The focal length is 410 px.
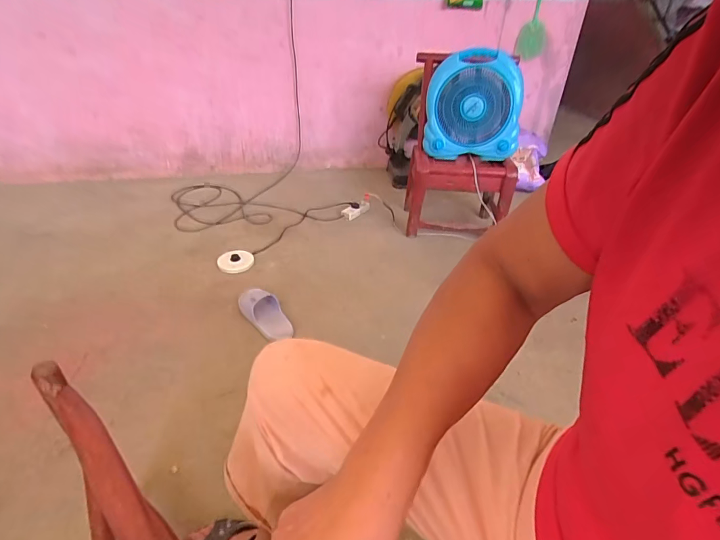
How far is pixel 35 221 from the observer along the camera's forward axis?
1.64m

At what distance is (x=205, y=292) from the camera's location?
1.36 metres

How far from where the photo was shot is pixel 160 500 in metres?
0.79

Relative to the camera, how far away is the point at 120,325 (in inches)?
47.17

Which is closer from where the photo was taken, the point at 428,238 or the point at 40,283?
the point at 40,283

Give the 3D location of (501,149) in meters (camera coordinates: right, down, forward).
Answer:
(0.544, -0.466, 1.599)

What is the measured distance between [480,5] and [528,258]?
237.6 centimetres

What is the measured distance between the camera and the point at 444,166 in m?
1.61

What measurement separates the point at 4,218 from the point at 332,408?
1775 mm

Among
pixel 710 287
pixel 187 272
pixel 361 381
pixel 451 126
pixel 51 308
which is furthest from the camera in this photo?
pixel 451 126

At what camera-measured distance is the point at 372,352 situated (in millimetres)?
1186

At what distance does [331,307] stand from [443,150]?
0.81 m

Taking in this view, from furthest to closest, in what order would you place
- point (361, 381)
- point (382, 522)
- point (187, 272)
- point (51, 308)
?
1. point (187, 272)
2. point (51, 308)
3. point (361, 381)
4. point (382, 522)

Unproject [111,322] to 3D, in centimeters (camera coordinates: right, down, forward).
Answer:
(-72.3, 15.3, 121.0)

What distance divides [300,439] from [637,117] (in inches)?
17.04

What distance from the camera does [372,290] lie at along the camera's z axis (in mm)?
1365

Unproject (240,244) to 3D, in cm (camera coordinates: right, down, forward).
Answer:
(-44.9, -9.5, 155.9)

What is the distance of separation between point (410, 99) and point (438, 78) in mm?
453

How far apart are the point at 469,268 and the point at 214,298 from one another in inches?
44.57

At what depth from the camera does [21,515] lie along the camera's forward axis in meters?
0.77

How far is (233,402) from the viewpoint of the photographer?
38.42 inches

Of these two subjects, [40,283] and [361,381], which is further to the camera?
[40,283]
